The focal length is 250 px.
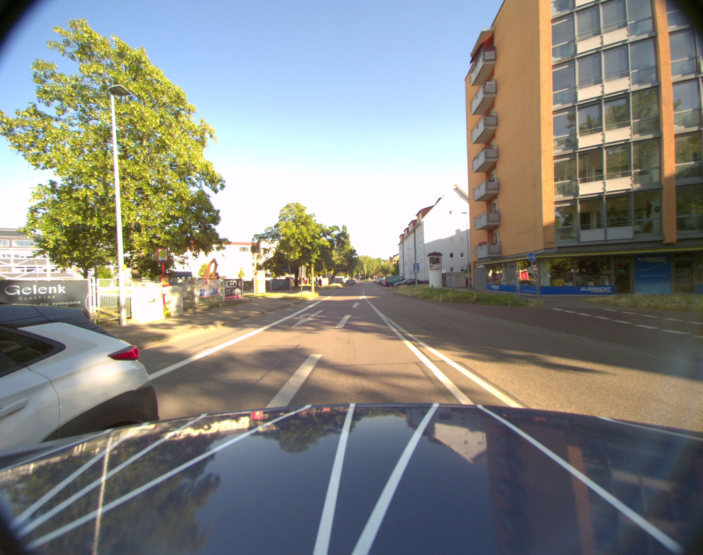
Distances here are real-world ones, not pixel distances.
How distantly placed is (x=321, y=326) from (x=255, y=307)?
825 centimetres

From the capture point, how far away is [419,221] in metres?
52.2

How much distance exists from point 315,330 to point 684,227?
791 inches

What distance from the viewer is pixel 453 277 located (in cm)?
3258

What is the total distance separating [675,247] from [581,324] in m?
11.0

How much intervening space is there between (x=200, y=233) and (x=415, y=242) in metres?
49.4

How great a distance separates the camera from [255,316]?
1237 cm

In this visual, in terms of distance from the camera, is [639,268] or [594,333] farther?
[639,268]

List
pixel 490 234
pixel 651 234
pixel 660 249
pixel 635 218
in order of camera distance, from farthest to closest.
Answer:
pixel 490 234, pixel 635 218, pixel 651 234, pixel 660 249

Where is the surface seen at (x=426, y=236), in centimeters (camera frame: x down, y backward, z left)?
(-838, -4717, -1405)

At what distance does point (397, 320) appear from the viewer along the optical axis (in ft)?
32.4

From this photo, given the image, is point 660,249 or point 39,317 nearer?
point 39,317

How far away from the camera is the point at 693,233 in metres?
12.8

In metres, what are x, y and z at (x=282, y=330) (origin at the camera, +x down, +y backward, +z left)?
(1.79, -8.80, 2.52)

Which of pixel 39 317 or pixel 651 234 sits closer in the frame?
pixel 39 317

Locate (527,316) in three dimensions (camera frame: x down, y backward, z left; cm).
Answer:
(150, -1037, -731)

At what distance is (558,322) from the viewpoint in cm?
907

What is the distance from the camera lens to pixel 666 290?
1417cm

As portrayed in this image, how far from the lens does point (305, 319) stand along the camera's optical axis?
11006 millimetres

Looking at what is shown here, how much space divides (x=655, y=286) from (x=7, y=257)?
378 ft

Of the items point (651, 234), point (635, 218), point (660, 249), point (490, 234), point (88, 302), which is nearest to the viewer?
point (88, 302)

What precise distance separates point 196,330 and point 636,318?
637 inches

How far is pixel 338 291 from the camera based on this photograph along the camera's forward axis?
3300 cm
